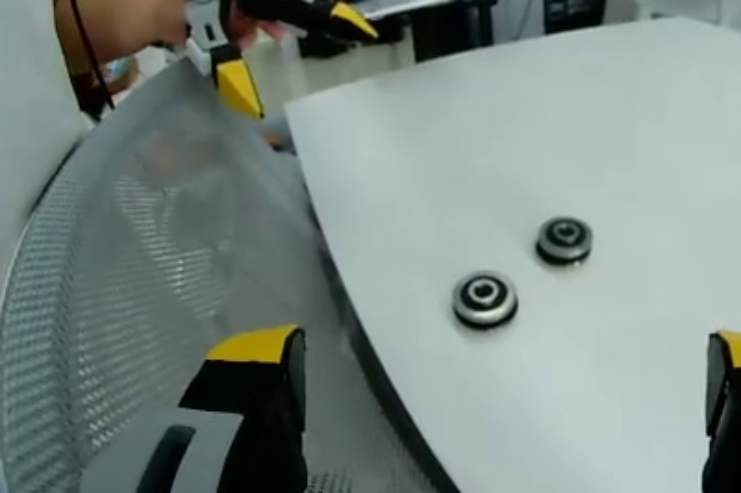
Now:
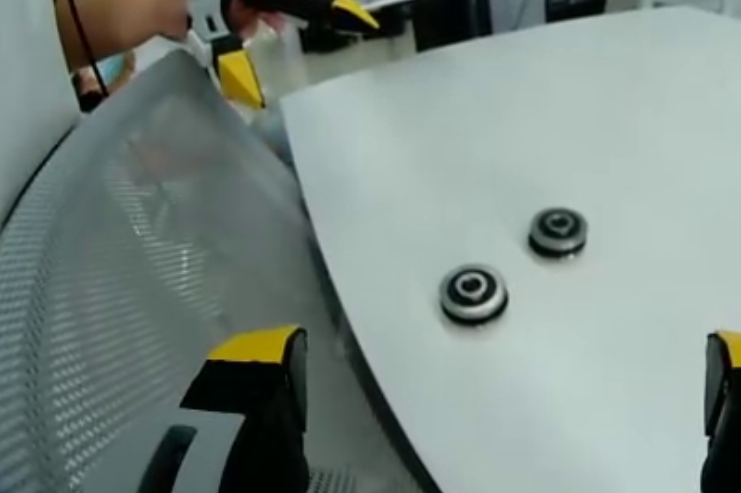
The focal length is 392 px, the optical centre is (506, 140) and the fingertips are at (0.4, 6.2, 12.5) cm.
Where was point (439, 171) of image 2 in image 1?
[445, 180]
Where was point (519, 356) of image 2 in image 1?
[528, 362]
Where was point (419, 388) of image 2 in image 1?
[433, 391]
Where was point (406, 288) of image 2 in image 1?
[417, 294]
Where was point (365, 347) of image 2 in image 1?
[380, 353]
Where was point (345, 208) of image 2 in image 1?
[351, 215]
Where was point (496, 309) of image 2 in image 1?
[507, 314]
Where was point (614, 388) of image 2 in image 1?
[620, 390]
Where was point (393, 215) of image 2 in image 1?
[402, 224]
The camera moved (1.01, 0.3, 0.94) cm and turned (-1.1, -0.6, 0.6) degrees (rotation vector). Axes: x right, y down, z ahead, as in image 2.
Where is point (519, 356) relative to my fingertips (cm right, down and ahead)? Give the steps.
Match in image 1: (528, 362)
Lens distortion: too large to triangulate
Depth ≈ 20.7 cm
Right of the camera ≈ 0.8 cm
Down from the camera ≈ 12.8 cm
Offset = (right, down, depth) - fingertips = (0.8, 12.8, 20.7) - (0.4, 6.2, 12.5) = (0.4, 6.6, 8.2) cm
Would the fingertips close on that exact spot? no
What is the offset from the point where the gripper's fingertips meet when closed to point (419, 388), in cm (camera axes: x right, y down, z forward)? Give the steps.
Match in image 1: (433, 391)
Lens distortion: too large to triangulate
Depth ≈ 18.8 cm
Right of the camera ≈ -5.0 cm
Down from the camera ≈ 14.1 cm
Offset = (right, down, depth) - fingertips = (-5.0, 14.1, 18.8) - (0.4, 6.2, 12.5) = (-5.4, 7.9, 6.3) cm
Would the fingertips close on that exact spot? no
